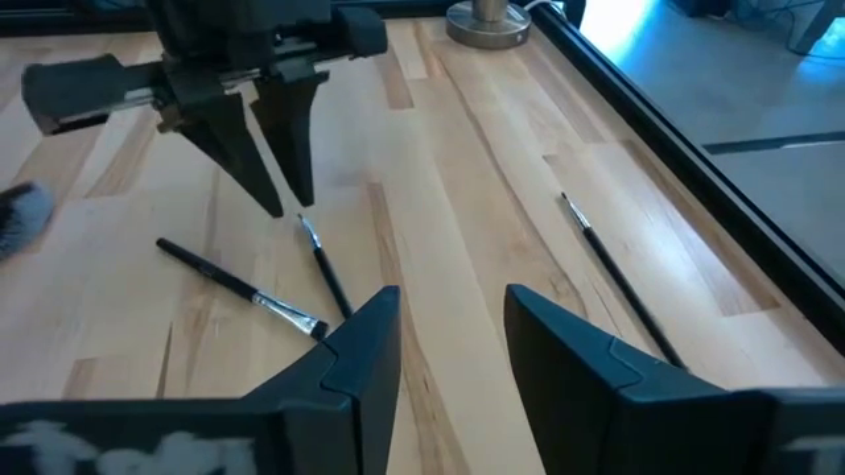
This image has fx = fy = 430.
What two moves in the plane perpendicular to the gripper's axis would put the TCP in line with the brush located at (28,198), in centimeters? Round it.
Move the gripper 27 centimeters to the left and 2 centimeters down.
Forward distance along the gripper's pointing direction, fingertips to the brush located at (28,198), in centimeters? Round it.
Estimated 17 centimeters.
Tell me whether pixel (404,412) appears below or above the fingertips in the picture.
Pixel (404,412) appears below the fingertips in the picture.
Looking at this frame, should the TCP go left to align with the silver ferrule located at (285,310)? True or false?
True.
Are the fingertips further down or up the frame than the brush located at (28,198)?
In the frame, the fingertips appear further down.
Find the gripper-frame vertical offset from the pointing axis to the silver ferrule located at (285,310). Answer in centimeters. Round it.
Move the gripper 7 centimeters down.
